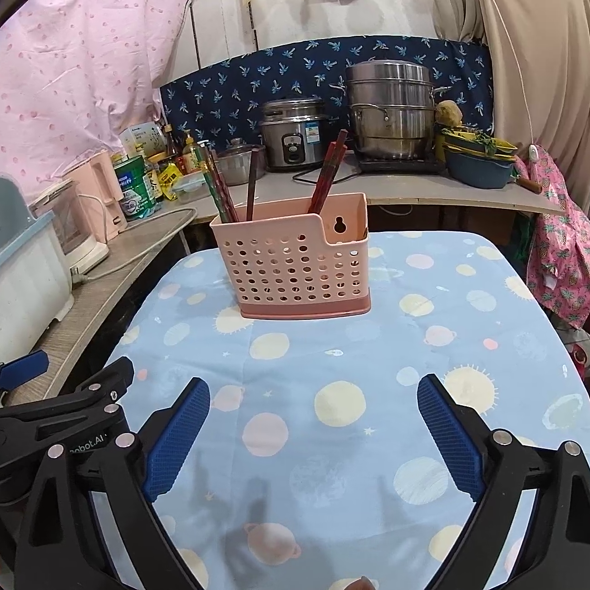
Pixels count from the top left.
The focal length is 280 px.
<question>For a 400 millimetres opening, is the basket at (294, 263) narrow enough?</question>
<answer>Yes.</answer>
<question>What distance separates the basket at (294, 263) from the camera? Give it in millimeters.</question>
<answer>330 millimetres.</answer>
